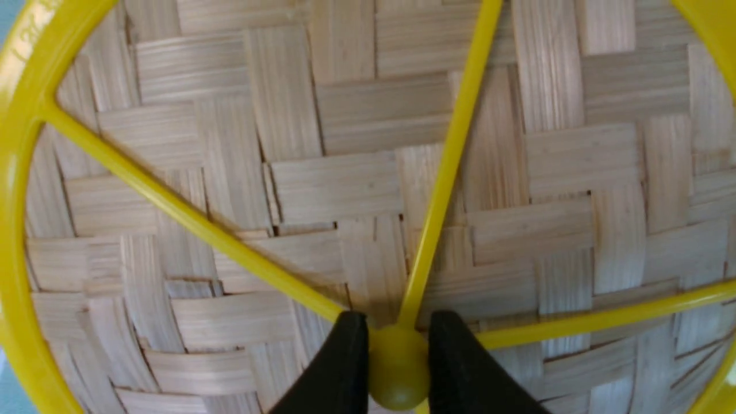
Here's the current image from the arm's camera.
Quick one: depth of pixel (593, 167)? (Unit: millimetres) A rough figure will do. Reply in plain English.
Depth: 112 mm.
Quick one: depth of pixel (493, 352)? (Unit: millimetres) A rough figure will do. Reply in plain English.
Depth: 123 mm.
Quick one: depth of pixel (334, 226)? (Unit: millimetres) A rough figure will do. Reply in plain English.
Depth: 112 mm.
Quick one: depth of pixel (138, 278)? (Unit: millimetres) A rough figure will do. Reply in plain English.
Depth: 112 mm.
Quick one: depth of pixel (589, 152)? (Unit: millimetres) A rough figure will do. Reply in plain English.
Depth: 111 mm.
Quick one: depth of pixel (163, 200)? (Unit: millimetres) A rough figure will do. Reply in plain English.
Depth: 108 mm.
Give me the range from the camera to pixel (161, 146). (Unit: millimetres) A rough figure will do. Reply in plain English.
Pixel (161, 146) sits about 108 mm away.
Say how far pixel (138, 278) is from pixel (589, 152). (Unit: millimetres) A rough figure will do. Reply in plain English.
~99 mm
